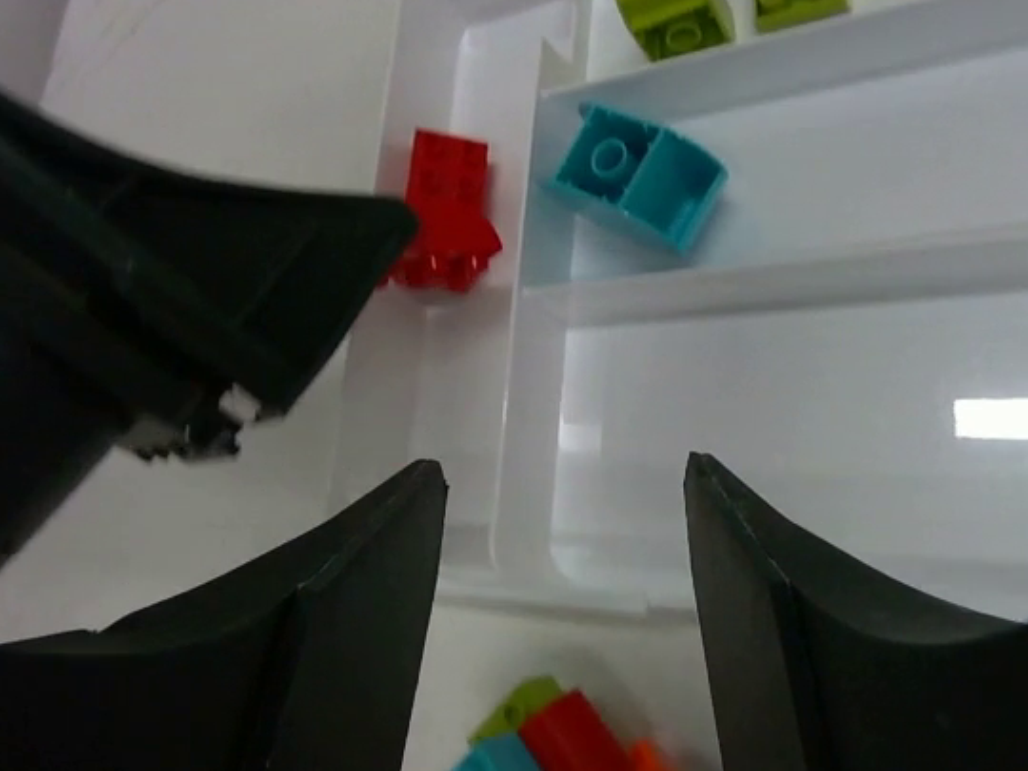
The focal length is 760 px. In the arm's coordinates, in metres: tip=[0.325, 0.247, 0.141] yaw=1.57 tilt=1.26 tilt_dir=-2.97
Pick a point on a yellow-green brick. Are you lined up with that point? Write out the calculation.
Yellow-green brick: pixel (672, 4)
Going straight down, the gripper lands at: (748, 537)
Gap right in the image: about 0.004 m
Gap up in the image: about 0.180 m
Image right, in the arm's axes = (cos(yaw), sin(yaw)) = (cos(1.57), sin(1.57)) = (0.001, 1.000)
Image up, in the arm's axes = (-sin(yaw), cos(yaw)) = (-1.000, 0.001)
Move = gap right * image right + gap up * image up = 0.004 * (0.001, 1.000) + 0.180 * (-1.000, 0.001) = (-0.180, 0.004) m
Goal = tip + move = (0.325, 0.247) + (-0.180, 0.004) = (0.145, 0.251) m
Distance to move = sqrt((-0.180)^2 + 0.004^2) = 0.180 m
Lined up (within 0.02 m)? 0.180 >= 0.02, so no
